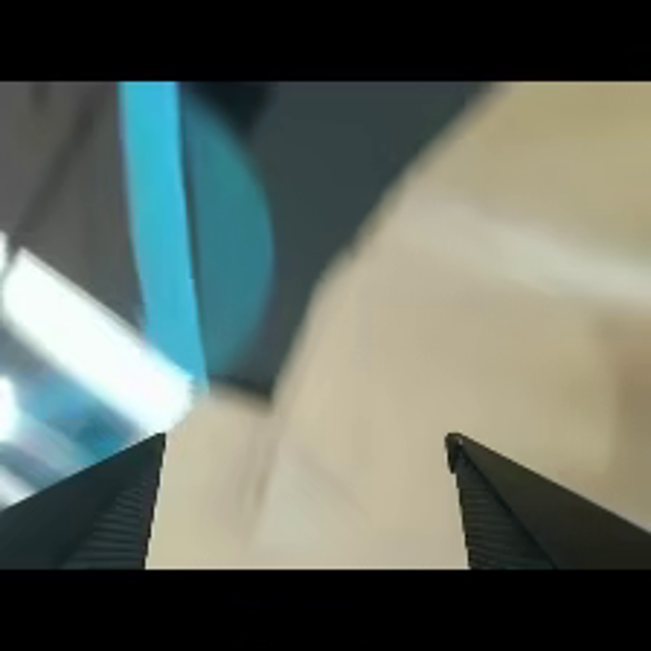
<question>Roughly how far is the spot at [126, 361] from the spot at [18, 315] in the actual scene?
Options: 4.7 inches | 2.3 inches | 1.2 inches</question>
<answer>2.3 inches</answer>
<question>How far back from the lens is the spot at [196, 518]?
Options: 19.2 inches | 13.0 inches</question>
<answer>13.0 inches</answer>
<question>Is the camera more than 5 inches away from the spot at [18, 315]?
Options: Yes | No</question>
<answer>Yes</answer>
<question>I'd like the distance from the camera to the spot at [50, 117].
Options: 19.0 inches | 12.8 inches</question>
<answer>12.8 inches</answer>
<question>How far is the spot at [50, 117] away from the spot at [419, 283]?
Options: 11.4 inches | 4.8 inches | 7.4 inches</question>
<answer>7.4 inches</answer>
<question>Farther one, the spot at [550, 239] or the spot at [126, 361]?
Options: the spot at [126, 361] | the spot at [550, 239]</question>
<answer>the spot at [126, 361]</answer>
